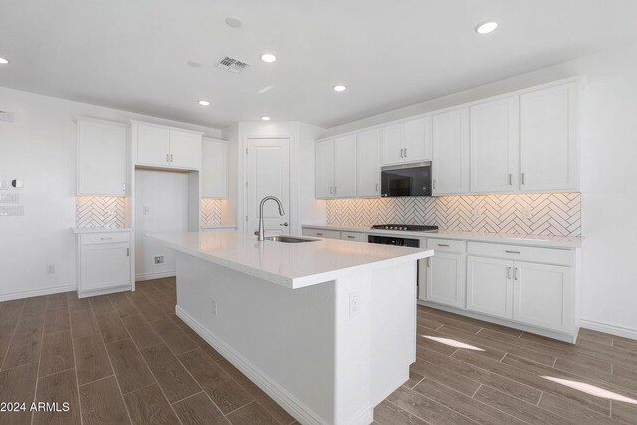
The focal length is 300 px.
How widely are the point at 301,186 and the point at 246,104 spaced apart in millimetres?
1535

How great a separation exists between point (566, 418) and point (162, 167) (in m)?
4.96

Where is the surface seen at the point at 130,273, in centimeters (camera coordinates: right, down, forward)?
(-259, 84, 413)

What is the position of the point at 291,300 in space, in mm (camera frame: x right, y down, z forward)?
(-157, 510, 1743)

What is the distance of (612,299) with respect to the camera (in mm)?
2765

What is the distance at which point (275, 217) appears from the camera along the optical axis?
498 cm

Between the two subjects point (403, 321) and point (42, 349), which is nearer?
point (403, 321)

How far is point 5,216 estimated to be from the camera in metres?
3.65

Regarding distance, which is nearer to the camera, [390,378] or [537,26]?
[390,378]

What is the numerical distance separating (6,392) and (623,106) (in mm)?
5184

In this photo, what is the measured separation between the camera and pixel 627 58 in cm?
270

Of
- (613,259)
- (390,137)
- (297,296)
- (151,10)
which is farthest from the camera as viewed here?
(390,137)

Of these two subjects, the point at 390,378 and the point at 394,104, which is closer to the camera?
the point at 390,378

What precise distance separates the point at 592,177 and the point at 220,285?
3539 mm

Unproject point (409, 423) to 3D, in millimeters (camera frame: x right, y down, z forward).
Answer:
(487, 1129, 1610)

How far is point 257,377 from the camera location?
6.49 ft

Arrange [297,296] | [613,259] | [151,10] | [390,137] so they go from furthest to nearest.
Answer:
[390,137] → [613,259] → [151,10] → [297,296]

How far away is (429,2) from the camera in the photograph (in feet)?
6.87

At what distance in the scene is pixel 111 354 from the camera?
2341mm

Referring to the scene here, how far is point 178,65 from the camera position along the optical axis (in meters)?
3.02

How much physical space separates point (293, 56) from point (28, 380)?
322cm

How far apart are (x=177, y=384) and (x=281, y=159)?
3.65 meters

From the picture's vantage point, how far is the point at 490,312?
294cm
